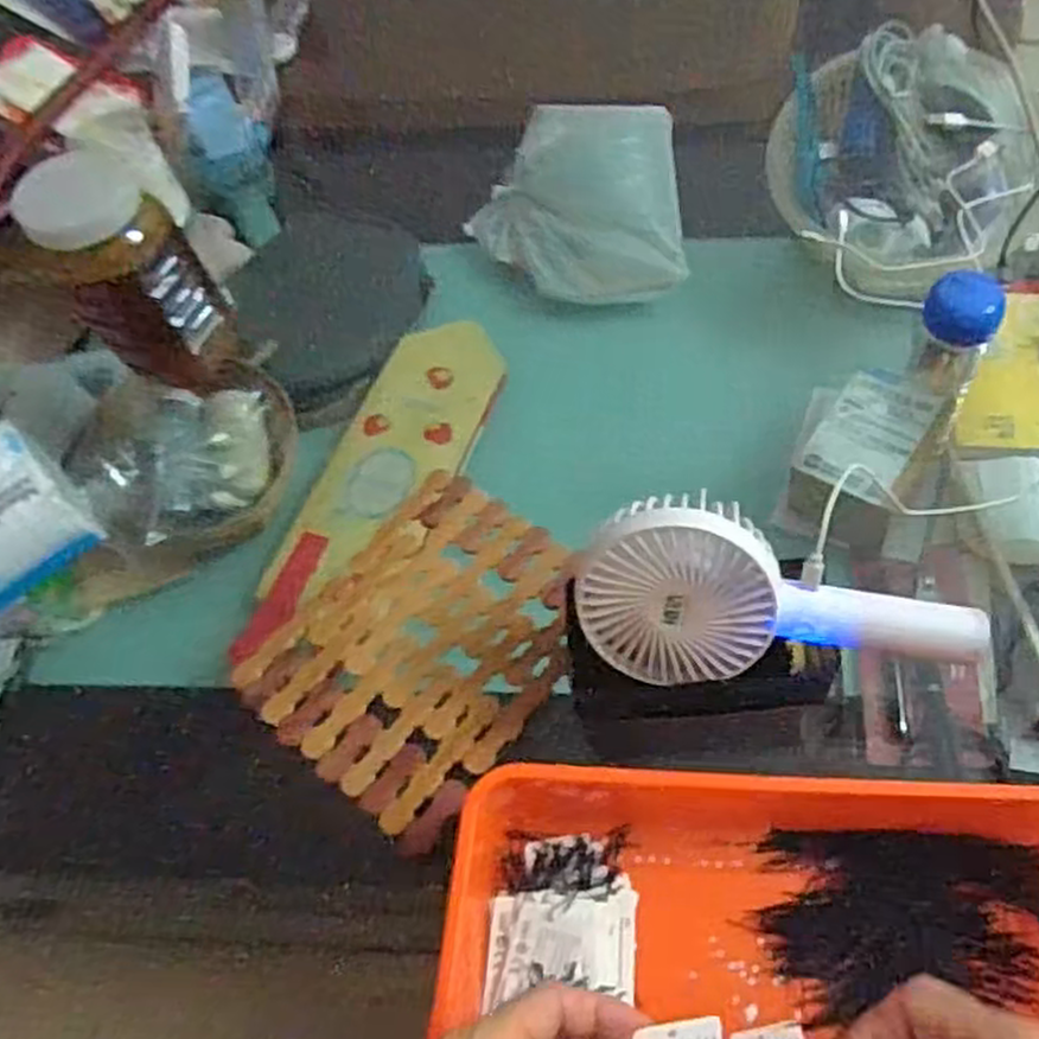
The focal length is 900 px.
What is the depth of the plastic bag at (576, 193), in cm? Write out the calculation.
Edges: (463, 228), (682, 227)
Physical size ~ 22.0 cm
Apparent size = sqrt((682 - 463)**2 + (228 - 227)**2) = 219 px
Distance = focal length * physical size / apparent size = 900 * 22.0 / 219 = 90.4 cm
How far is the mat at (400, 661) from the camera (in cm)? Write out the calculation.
Edges: (540, 528), (322, 780)
Physical size ~ 19.9 cm
Apparent size = sqrt((540 - 322)**2 + (780 - 528)**2) = 333 px
Distance = focal length * physical size / apparent size = 900 * 19.9 / 333 = 53.8 cm
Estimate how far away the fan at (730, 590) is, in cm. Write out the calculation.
Edges: (588, 642), (981, 611)
Physical size ~ 19.4 cm
Apparent size = sqrt((981 - 588)**2 + (642 - 611)**2) = 394 px
Distance = focal length * physical size / apparent size = 900 * 19.4 / 394 = 44.3 cm
